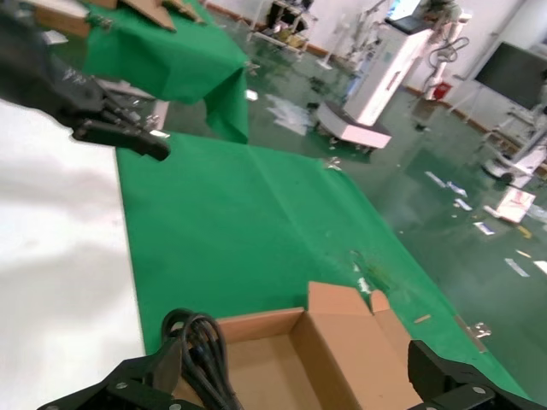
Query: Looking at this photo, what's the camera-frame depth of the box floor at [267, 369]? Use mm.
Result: It's roughly 401 millimeters from the lens.
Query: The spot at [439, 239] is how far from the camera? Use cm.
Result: Estimated at 261.4 centimeters.
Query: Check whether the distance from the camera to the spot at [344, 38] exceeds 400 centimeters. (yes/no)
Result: Yes
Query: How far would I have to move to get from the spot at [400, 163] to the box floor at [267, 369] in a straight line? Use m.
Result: They're about 3.473 meters apart.
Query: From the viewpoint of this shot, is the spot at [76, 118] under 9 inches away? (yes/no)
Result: No
